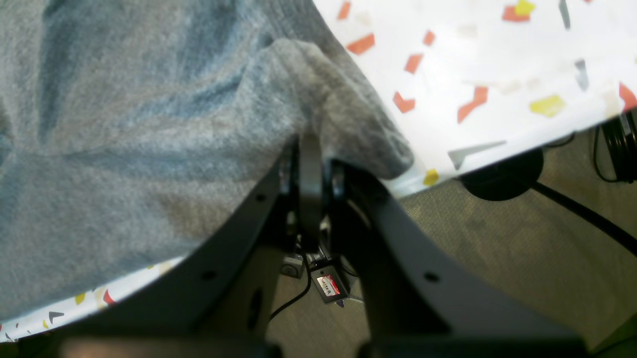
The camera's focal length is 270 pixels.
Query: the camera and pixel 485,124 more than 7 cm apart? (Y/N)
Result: Y.
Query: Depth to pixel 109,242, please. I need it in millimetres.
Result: 155 mm.
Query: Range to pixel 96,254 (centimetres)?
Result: 15.6 cm.
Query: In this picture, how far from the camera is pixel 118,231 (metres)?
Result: 0.154 m.
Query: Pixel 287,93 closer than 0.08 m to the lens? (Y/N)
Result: N.
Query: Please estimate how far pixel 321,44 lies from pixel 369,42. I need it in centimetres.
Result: 2.4 cm.
